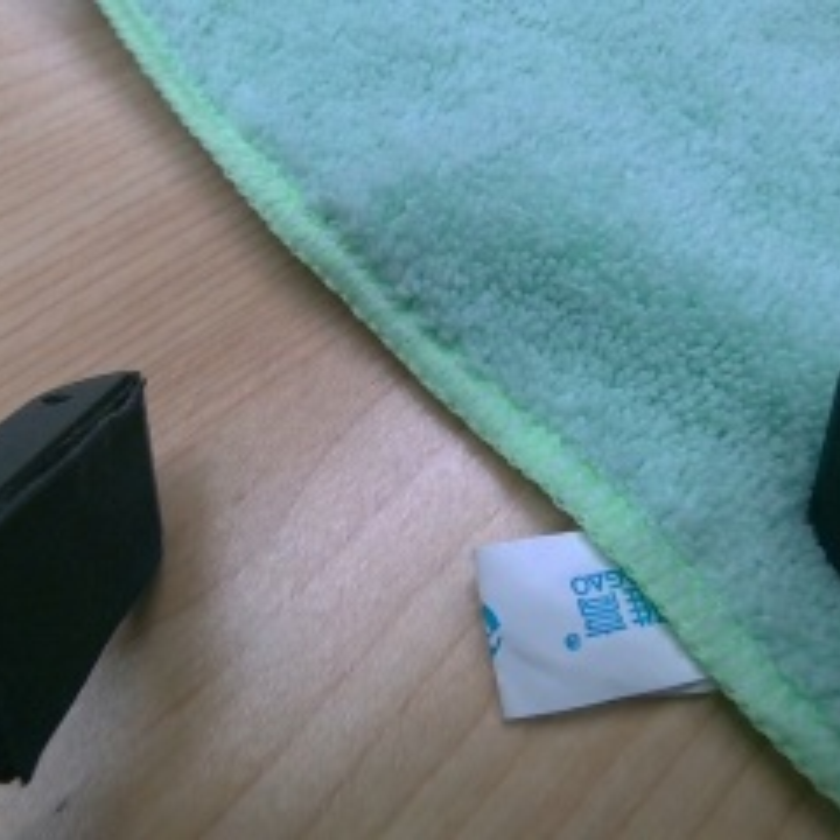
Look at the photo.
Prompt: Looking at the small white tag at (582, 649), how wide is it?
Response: About 2.0 cm across.

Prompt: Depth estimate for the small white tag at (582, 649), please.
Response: About 8.8 cm from the camera.

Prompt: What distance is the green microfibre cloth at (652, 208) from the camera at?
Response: It's roughly 10.8 cm from the lens.

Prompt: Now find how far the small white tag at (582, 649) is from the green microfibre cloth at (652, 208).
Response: It's about 6.2 cm.

